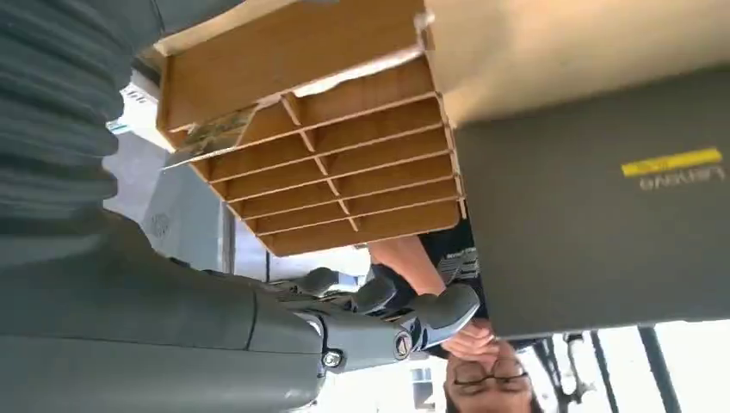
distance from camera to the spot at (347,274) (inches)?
211.2 inches.

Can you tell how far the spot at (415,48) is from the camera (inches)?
8.8 inches.

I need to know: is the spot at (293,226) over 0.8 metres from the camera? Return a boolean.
False

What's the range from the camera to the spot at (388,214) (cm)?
35.3 centimetres.

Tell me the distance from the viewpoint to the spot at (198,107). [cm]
27.2 centimetres.

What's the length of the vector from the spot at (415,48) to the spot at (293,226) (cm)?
20.2 centimetres.

